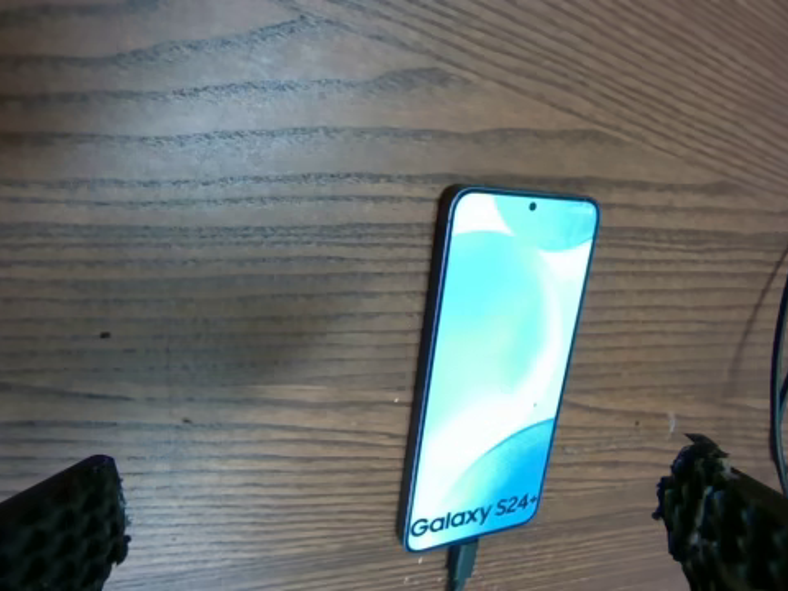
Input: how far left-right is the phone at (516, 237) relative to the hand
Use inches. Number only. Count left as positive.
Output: -2.1
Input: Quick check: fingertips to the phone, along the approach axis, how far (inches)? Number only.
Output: 4.9
